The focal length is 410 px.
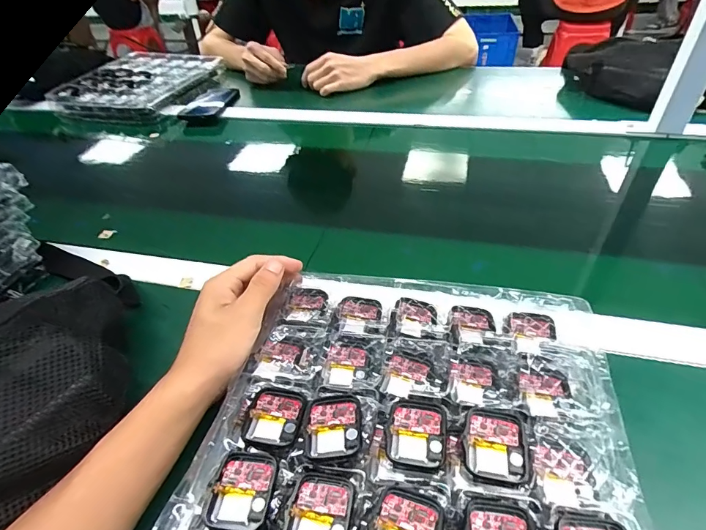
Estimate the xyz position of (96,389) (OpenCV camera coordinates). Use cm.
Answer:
(-19.6, 9.5, 31.4)

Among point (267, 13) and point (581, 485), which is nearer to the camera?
point (581, 485)

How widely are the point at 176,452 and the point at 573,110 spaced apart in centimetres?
89.6

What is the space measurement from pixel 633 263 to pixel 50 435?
889 millimetres

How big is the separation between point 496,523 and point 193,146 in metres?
0.909

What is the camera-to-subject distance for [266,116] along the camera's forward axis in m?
0.919

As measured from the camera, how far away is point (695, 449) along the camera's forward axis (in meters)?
0.303

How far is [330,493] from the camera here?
24.7 centimetres

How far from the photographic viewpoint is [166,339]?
41.6 cm

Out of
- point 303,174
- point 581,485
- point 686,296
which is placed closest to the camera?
point 581,485

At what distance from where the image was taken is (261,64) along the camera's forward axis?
87.3 centimetres

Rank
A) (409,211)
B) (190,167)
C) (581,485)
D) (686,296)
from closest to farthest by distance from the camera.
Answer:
(581,485) → (686,296) → (190,167) → (409,211)

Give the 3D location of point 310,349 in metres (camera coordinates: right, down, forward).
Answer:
(-0.035, 0.068, 0.332)

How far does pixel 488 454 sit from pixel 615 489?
0.073 m

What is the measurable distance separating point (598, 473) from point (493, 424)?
0.210 ft

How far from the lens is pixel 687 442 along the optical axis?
0.307 m

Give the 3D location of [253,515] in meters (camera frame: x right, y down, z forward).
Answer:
(-0.057, 0.145, 0.237)

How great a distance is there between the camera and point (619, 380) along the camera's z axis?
1.129ft

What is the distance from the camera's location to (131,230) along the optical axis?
1.799 ft

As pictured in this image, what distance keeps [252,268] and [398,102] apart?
2.355ft

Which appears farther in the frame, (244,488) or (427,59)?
(427,59)

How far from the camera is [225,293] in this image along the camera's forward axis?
1.126 ft

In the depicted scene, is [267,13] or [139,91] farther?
[267,13]
